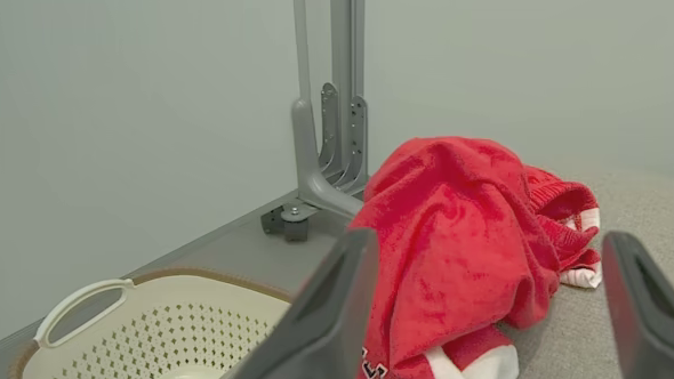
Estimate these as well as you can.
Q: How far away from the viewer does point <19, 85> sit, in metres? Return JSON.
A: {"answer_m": 0.707}
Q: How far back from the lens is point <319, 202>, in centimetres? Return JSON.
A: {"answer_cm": 106.6}
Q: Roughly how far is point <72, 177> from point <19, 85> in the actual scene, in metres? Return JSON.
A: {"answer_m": 0.126}
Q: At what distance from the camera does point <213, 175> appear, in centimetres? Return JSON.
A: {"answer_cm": 94.3}
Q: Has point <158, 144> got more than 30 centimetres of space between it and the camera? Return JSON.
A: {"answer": true}
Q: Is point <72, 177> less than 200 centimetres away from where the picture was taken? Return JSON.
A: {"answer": true}
